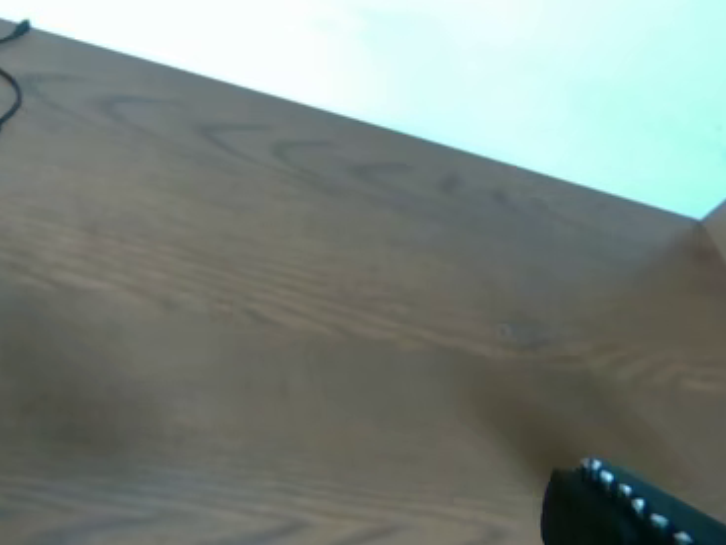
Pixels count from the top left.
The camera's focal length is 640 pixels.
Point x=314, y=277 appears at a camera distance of 65.6 cm.
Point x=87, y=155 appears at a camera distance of 60.4 cm.
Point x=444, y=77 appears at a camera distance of 84.0 cm.
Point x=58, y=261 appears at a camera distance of 51.8 cm.
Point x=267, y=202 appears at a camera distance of 68.8 cm.
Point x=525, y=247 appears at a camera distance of 87.2 cm.
